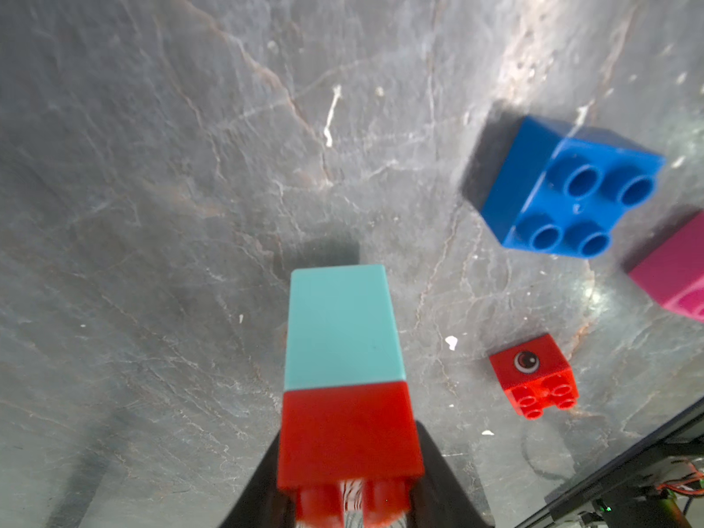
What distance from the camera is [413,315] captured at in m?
0.138

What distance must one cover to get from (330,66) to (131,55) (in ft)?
0.166

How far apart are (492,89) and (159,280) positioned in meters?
0.133

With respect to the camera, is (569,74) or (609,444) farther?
(609,444)

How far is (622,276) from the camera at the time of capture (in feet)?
0.424

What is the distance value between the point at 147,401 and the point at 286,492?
157mm

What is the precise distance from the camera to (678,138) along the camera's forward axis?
9.4cm

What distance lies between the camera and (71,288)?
0.394 ft

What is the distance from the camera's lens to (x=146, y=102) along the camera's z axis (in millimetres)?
81

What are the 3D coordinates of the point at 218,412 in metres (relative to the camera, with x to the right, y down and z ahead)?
(-0.084, 0.089, 0.186)

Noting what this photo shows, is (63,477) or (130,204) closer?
(130,204)

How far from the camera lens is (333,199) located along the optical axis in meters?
0.101

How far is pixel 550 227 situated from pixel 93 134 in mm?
137

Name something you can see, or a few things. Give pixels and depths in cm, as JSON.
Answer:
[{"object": "red body brick", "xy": [345, 434], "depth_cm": 6.7}]

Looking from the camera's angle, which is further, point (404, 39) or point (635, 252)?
point (635, 252)

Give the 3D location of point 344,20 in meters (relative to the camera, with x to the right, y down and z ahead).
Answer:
(-0.002, -0.056, 0.073)

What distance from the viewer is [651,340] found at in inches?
6.23

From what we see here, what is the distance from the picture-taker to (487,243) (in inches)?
4.55
